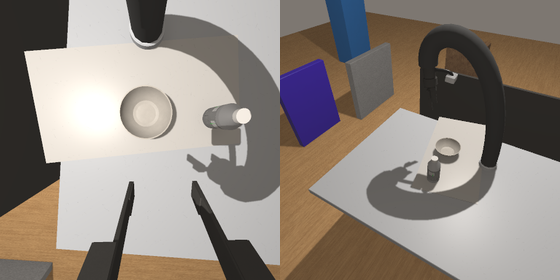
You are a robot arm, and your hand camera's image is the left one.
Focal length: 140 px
claw alignment to the bottle at (226,117): Right: 14.6 centimeters; up: 4.4 centimeters.
delta to the bowl at (145,112) (gripper frame): Left: 2.9 centimeters; up: 4.4 centimeters; forward: 28.3 centimeters.
